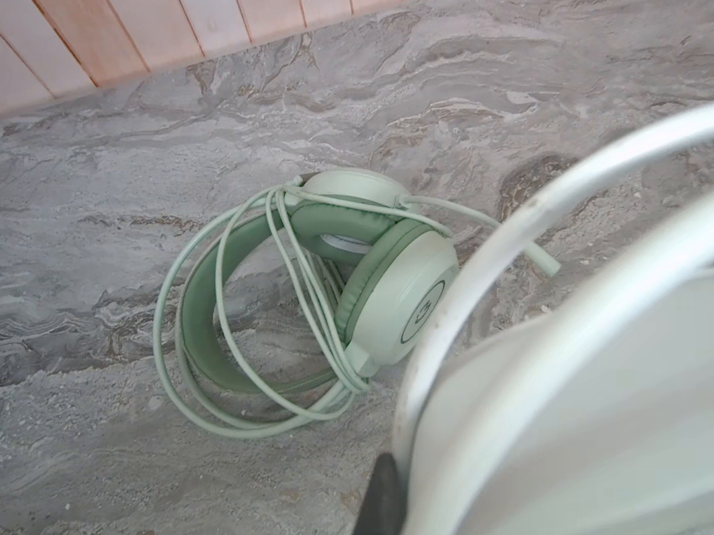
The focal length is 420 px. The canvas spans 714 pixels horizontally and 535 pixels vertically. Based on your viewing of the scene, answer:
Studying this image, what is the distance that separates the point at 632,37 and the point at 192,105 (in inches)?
21.39

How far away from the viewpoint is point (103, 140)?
0.491 m

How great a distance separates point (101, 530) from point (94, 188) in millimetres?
299

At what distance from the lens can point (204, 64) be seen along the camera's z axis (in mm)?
531

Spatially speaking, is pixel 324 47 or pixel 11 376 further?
pixel 324 47

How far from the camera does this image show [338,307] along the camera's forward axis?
278mm

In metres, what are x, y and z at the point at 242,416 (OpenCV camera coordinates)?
(-0.084, 0.104, 0.337)

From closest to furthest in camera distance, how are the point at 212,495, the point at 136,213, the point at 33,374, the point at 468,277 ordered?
the point at 468,277, the point at 212,495, the point at 33,374, the point at 136,213

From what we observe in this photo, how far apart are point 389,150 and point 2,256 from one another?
38.1cm

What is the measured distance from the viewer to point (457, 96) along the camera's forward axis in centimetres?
45.7

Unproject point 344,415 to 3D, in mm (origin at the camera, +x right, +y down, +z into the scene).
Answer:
(-7, 103, 324)

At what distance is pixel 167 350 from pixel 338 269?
0.159 m

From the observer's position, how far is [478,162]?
1.352 feet

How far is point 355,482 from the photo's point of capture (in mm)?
304

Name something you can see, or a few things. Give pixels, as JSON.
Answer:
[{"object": "mint green headset", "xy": [339, 291]}]

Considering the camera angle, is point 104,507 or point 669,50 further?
point 669,50

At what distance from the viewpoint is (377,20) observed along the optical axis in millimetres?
534

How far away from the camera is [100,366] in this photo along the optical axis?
37.1 cm
